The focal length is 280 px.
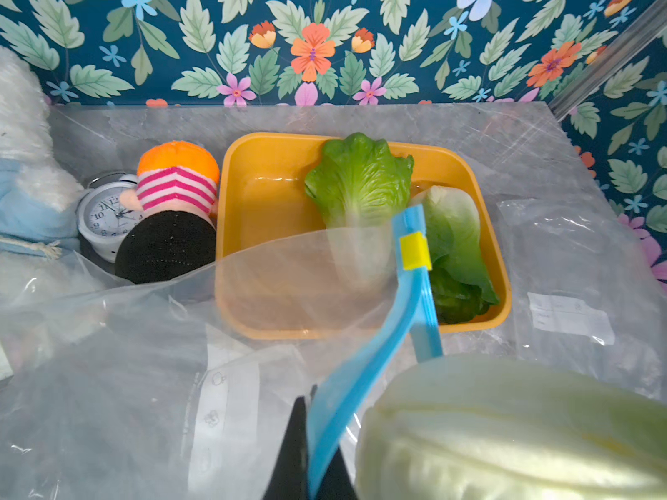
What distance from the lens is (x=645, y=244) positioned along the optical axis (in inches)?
22.25

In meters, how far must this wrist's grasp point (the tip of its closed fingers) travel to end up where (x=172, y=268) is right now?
0.228

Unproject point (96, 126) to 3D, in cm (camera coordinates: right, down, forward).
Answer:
(-35.1, -17.2, 39.1)

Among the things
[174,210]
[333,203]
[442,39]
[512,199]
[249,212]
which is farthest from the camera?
[512,199]

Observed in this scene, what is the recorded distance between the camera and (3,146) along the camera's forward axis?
0.254 meters

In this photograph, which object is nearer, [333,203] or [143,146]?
[333,203]

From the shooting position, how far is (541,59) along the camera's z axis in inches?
22.27

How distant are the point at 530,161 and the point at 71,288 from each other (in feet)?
2.409

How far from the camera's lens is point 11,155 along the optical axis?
0.255 m

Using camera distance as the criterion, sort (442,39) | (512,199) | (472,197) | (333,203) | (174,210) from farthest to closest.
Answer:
1. (512,199)
2. (442,39)
3. (472,197)
4. (333,203)
5. (174,210)

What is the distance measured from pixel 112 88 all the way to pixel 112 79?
14 mm

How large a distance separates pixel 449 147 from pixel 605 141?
1.151ft

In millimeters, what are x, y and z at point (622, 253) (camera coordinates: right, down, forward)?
(493, 5, 514)

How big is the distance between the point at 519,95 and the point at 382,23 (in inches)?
15.00

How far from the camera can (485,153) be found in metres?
0.551

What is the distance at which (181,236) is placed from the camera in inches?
10.68

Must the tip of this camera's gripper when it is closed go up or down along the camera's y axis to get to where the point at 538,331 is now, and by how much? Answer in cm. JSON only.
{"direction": "down", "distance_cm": 6.0}

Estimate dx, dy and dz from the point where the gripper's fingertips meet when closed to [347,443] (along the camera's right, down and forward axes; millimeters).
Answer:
(17, 102, 142)

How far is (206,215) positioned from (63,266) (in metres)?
0.140

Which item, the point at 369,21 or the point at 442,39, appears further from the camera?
the point at 442,39

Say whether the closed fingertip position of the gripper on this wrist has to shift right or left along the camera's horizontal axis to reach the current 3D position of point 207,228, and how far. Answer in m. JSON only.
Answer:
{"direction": "left", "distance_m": 0.130}

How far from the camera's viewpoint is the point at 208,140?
428 mm

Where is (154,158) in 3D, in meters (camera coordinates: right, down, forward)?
(-0.193, -0.092, 0.287)

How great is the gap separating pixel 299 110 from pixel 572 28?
49.7 centimetres

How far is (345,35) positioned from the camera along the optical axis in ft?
1.418

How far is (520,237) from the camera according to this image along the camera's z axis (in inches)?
18.92
